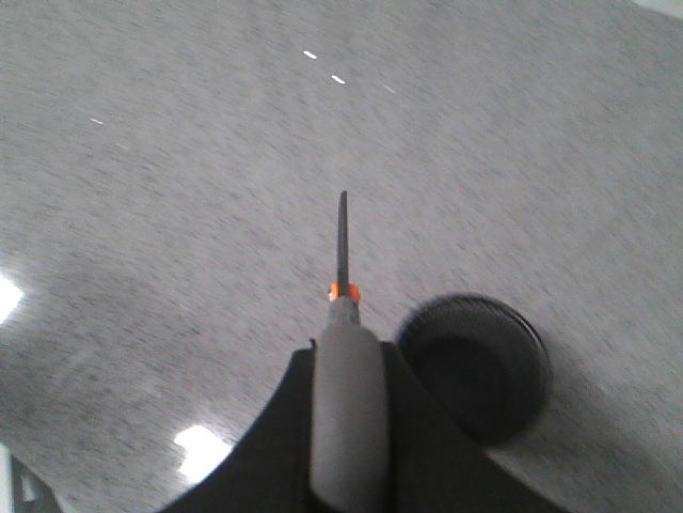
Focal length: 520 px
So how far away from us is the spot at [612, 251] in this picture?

About 16.3 in.

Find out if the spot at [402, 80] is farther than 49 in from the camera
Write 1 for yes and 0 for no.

0

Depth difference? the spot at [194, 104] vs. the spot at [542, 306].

About 4.8 in.

